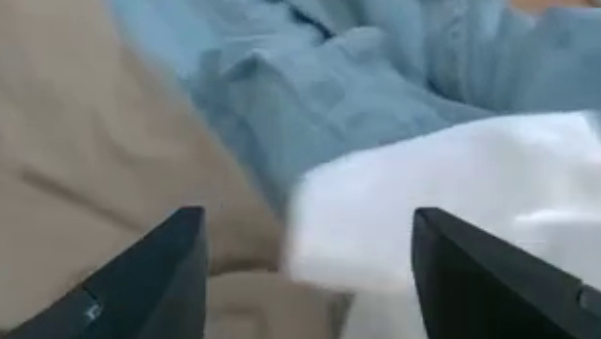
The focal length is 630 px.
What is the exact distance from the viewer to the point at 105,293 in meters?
0.072

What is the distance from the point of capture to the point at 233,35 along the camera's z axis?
266 mm

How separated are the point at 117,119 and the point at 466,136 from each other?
5.14 inches

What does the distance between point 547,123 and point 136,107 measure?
14.6cm

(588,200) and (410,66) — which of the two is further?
(410,66)

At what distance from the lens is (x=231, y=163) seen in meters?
0.246

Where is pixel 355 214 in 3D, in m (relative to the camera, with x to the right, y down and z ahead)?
(0.015, 0.012, 0.175)

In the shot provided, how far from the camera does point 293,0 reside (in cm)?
29.2

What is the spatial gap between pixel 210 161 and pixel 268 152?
0.075ft

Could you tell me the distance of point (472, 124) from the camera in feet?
0.588

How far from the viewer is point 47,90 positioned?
9.15 inches

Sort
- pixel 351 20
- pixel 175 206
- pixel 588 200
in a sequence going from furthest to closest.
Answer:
pixel 351 20 → pixel 175 206 → pixel 588 200

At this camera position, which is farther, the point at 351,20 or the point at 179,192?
the point at 351,20

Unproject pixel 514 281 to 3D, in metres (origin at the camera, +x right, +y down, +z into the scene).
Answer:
(0.026, 0.013, 0.079)

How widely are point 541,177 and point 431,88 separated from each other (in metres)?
0.141

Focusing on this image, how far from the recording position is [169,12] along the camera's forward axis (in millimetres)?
260

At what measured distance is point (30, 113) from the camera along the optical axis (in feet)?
0.759

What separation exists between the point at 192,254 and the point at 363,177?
98 mm

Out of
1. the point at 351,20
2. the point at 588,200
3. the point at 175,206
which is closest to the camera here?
the point at 588,200

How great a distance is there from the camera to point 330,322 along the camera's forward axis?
0.675 ft

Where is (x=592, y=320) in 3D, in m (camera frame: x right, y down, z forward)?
(0.031, 0.016, 0.070)

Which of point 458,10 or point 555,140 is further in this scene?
point 458,10

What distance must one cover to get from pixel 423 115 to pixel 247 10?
0.298 feet
